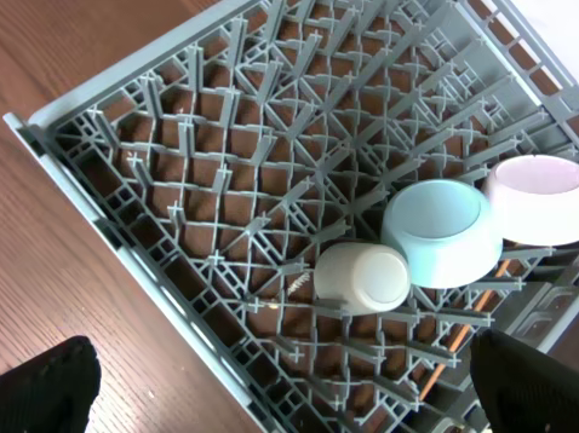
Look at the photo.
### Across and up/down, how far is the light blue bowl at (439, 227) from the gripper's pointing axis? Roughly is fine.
Right 15 cm, down 10 cm.

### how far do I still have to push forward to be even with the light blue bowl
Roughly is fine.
25 cm.

